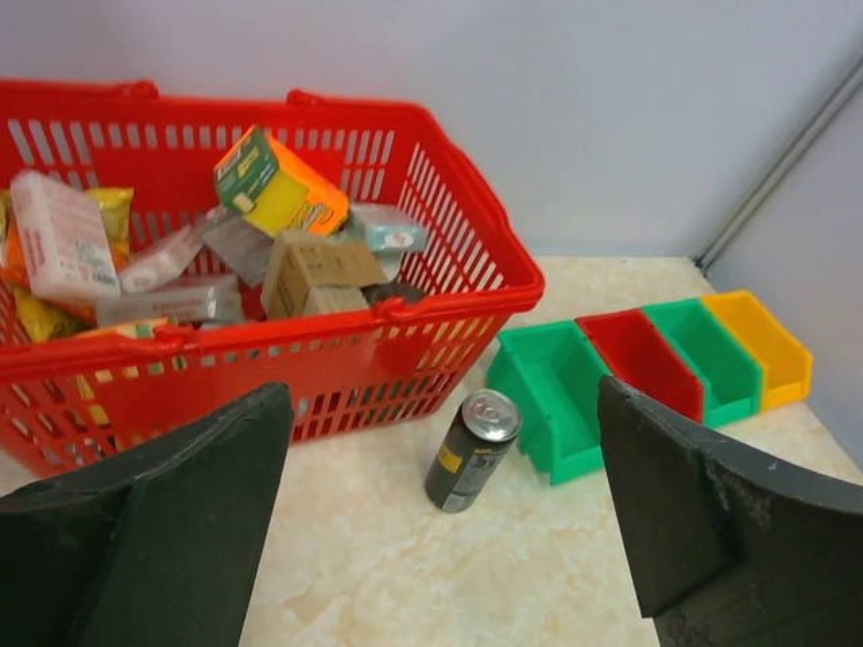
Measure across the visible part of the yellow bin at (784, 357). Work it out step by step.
Actual span ≈ 18.4 cm
Edge pixels: (737, 292), (796, 401)
Span in the image = √((796 − 737)² + (401 − 292)²) = 124 px
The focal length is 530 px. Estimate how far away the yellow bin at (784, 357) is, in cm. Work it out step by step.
Distance = focal length × actual span / span in the image = 530 × 18.4 / 124 = 78.6 cm
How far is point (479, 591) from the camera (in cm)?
50.5
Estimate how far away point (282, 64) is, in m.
0.570
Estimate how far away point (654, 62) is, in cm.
69.1
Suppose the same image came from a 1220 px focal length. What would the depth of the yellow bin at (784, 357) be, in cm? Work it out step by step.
Distance = focal length × actual span / span in the image = 1220 × 18.4 / 124 = 181.0 cm
